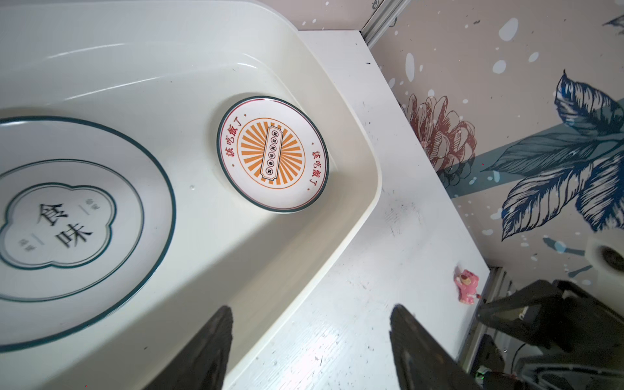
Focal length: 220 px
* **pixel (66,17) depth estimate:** 194 mm
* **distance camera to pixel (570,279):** 510 mm
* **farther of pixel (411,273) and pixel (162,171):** Pixel (411,273)
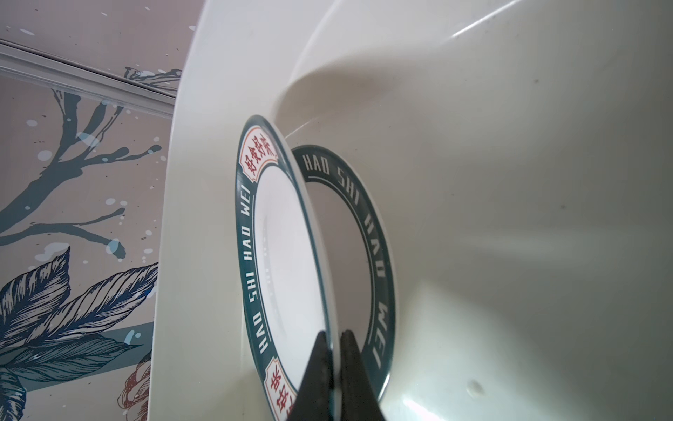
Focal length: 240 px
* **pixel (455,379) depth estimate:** 100 mm
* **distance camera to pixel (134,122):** 493 mm
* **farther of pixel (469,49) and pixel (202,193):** Pixel (202,193)
